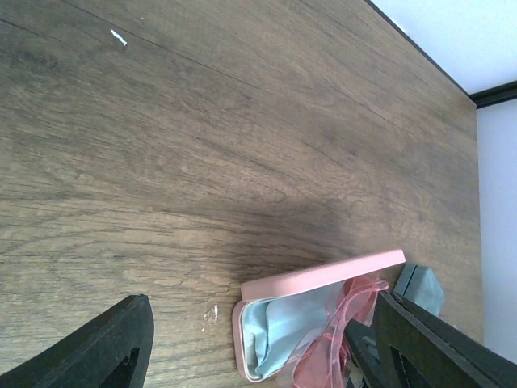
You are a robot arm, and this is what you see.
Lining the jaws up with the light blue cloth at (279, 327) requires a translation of 1in to the right and 7in down.
